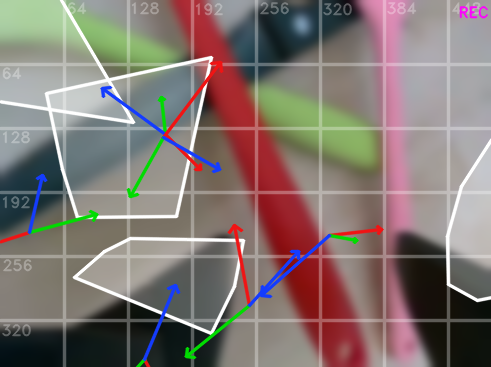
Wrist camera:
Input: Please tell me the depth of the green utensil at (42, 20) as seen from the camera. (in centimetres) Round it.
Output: Approx. 10 centimeters.
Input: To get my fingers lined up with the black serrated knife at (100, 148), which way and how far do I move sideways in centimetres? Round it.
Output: Left: 6 centimeters.
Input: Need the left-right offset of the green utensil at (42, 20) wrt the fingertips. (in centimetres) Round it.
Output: Left: 7 centimeters.
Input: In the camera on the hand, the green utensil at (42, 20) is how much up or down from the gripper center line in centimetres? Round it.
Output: Up: 6 centimeters.
